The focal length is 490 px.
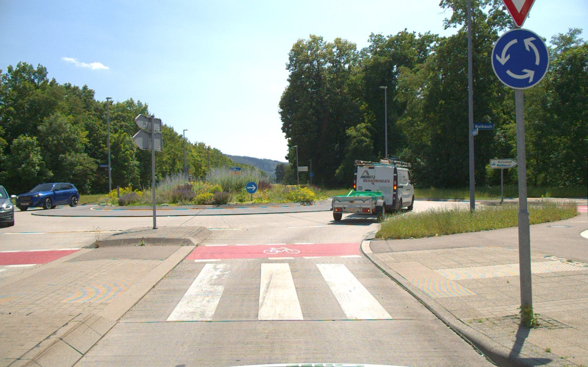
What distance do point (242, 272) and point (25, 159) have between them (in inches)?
2089

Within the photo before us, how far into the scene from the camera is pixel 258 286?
279 inches

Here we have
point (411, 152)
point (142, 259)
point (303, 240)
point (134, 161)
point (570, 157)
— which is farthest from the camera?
point (134, 161)

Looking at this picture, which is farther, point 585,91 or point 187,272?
point 585,91

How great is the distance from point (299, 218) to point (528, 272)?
11.4 meters

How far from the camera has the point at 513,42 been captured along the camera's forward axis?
5.01m

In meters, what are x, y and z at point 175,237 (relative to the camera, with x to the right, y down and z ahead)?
(-2.90, 1.28, 11.68)

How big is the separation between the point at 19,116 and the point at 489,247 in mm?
65002

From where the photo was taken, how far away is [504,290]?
6432mm

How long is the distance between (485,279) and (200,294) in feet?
13.2

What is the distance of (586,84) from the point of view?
133ft

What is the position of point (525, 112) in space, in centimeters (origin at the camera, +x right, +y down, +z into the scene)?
(2294, -661, 5006)

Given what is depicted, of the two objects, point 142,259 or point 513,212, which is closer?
point 142,259

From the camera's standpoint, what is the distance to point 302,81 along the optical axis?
242 ft

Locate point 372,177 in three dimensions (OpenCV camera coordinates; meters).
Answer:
(2.95, -0.13, 19.87)

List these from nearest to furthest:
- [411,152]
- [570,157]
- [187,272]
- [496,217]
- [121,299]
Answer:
[121,299] < [187,272] < [496,217] < [570,157] < [411,152]

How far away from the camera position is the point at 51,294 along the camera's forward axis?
640 cm

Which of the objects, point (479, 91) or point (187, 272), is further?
point (479, 91)

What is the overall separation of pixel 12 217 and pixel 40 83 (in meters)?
52.6

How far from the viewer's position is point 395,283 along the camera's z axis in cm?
731

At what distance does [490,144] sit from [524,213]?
1261 inches

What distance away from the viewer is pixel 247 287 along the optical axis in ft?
23.2

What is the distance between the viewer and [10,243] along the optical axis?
1305 cm
